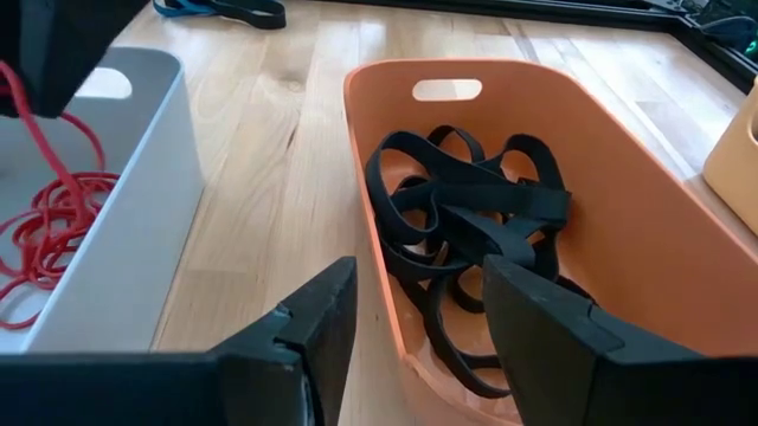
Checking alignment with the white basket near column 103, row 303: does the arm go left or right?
left
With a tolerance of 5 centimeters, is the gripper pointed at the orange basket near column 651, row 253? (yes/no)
no
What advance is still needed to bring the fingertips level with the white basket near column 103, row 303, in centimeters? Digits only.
1.7
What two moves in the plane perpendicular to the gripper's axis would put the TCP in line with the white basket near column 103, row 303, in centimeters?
left: 10.6 / down: 2.1
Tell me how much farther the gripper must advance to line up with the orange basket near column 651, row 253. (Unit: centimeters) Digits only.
7.8
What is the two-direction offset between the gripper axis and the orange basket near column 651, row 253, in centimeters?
right: 12.8 / down: 3.2
